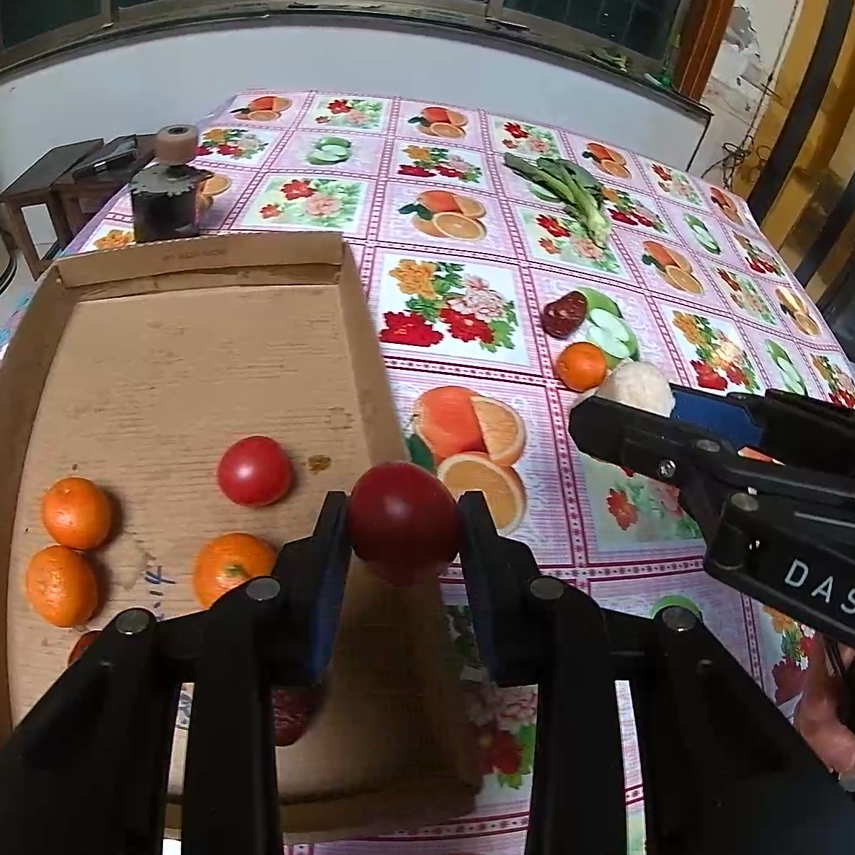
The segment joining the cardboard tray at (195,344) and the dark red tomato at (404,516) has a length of 194 mm.
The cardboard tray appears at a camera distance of 241 mm.
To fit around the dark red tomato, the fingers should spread 28 mm.
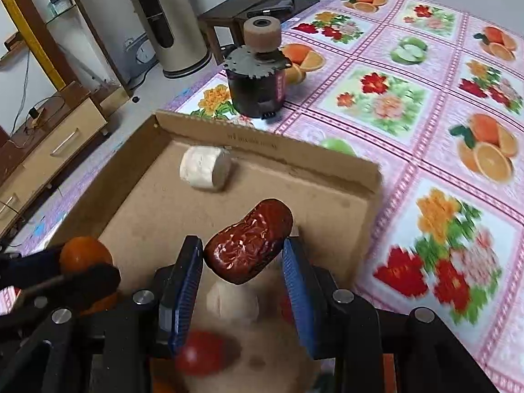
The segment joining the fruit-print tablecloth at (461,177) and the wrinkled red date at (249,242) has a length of 193 mm.
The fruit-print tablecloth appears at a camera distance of 180 mm.
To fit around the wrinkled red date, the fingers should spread 23 mm.
